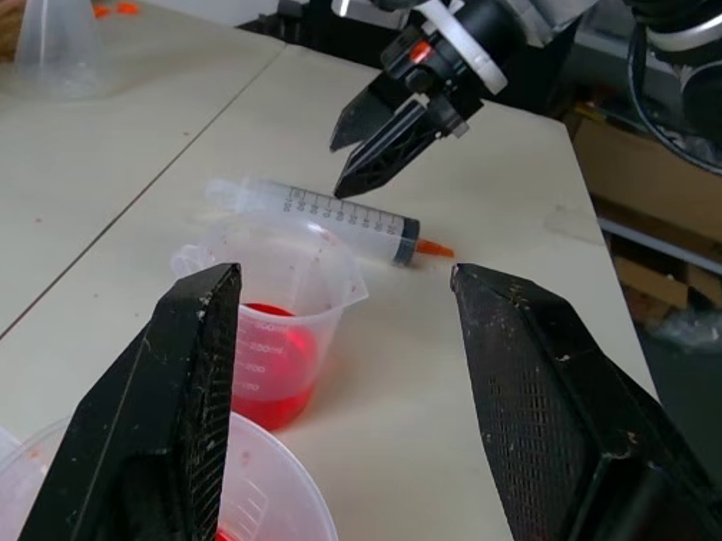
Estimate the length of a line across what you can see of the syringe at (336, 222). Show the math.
Actual size ≈ 19.7 cm
Edges: (208, 188), (453, 254)
Size in the image = √((453 − 208)² + (254 − 188)²) = 254 px
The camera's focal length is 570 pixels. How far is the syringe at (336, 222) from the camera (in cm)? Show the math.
Distance from the camera = focal length × actual size / size in the image = 570 × 19.7 / 254 = 44.2 cm
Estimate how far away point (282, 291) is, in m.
0.31
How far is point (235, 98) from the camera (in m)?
0.61
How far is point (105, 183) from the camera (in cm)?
43.0
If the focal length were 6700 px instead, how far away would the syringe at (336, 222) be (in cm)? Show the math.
Distance from the camera = focal length × actual size / size in the image = 6700 × 19.7 / 254 = 519.6 cm
